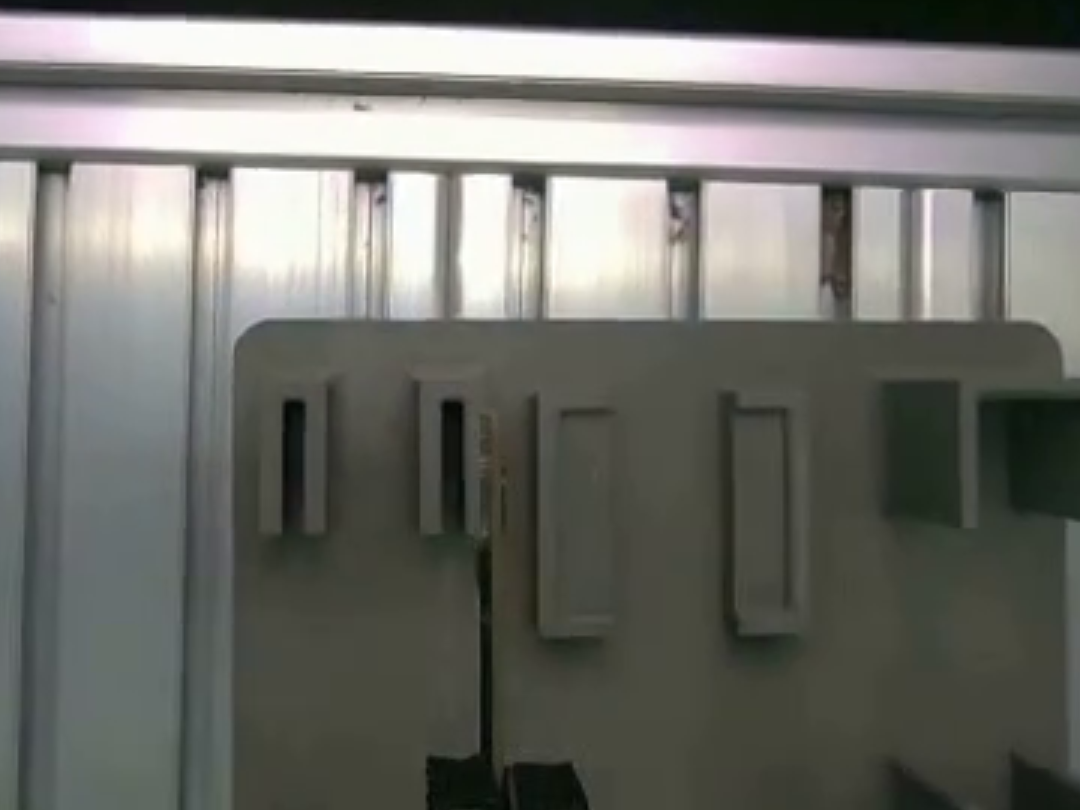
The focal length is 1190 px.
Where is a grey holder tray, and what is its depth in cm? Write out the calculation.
Location: (781, 538)
Opposite edges: (235, 640), (1063, 640)
Apparent span = 1063 - 235 = 828 px
Real span ≈ 20.6 cm
Distance = focal length * real span / apparent span = 1190 * 20.6 / 828 = 29.6 cm
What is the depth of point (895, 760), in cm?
29.2
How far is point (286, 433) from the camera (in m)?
0.272
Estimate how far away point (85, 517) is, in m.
0.295
